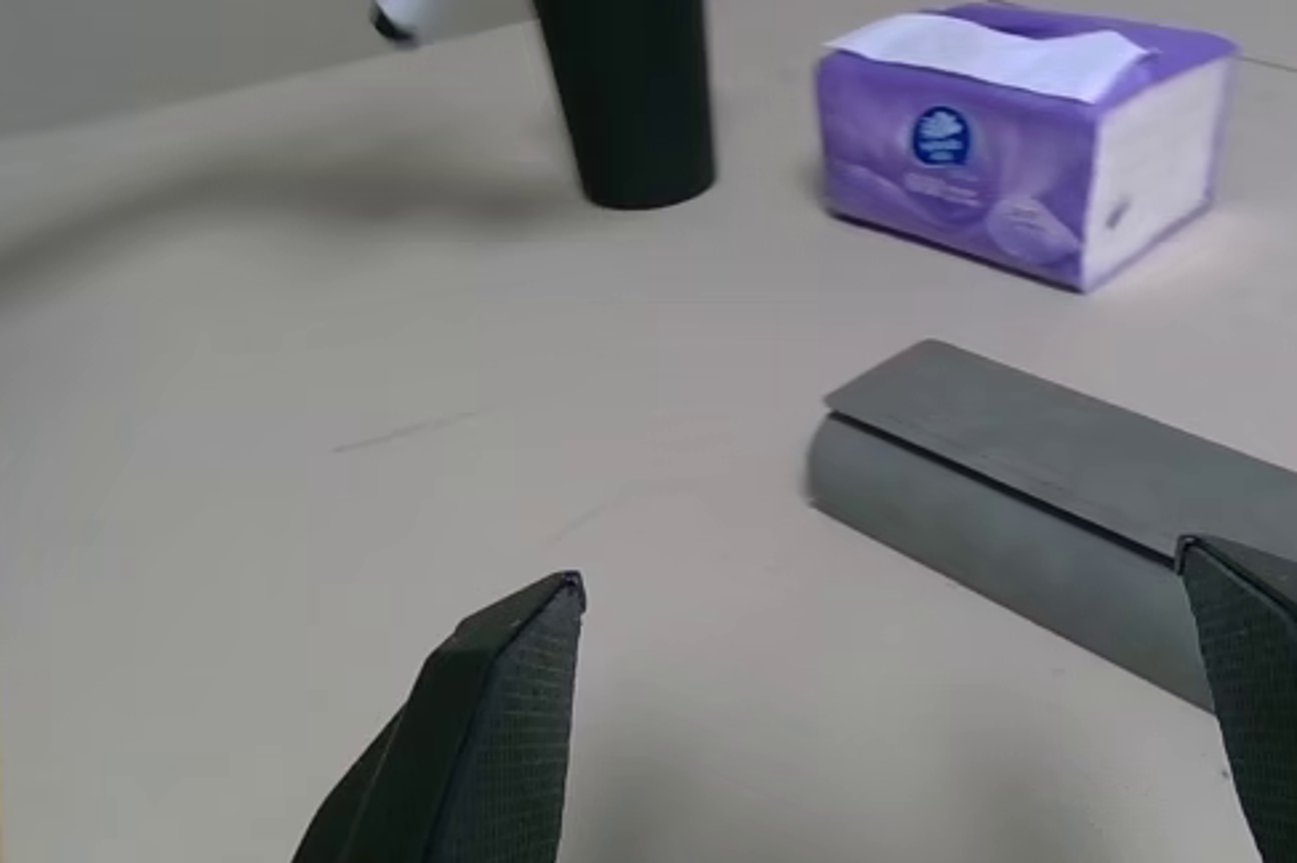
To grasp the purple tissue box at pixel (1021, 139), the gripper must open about 4 in.
